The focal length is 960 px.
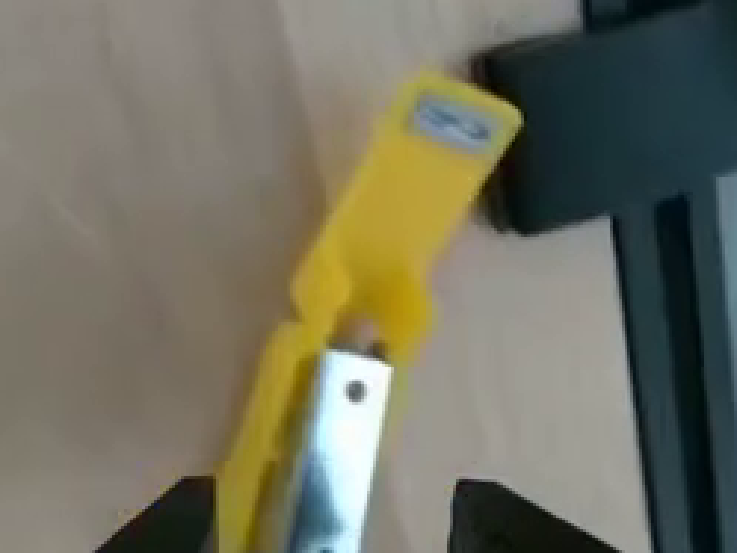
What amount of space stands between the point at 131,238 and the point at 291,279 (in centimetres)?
2.3

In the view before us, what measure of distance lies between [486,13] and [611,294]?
0.162 ft

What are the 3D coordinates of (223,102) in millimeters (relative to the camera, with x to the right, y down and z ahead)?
(-19, -23, 125)

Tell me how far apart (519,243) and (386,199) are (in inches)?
1.22

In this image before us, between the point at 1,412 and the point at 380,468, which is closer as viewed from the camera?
the point at 1,412

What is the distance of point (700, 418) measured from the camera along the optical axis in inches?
6.85

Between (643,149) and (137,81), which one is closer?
(137,81)

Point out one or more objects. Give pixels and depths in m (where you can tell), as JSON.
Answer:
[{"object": "yellow stapler remover", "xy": [341, 362]}, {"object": "black frame bracket", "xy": [652, 90], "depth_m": 0.146}]

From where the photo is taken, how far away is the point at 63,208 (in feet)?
0.39

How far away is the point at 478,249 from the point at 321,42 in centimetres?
3.9

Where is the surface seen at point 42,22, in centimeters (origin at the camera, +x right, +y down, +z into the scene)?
(-3.9, -3.1, 11.3)

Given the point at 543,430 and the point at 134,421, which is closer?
the point at 134,421

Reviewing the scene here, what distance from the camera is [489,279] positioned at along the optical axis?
0.489 feet

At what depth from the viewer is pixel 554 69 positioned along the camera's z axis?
13.9cm

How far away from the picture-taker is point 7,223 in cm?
11.4

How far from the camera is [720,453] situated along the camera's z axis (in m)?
0.18

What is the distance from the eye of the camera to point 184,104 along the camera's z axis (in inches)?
4.83

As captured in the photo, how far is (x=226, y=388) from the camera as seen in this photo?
132 mm
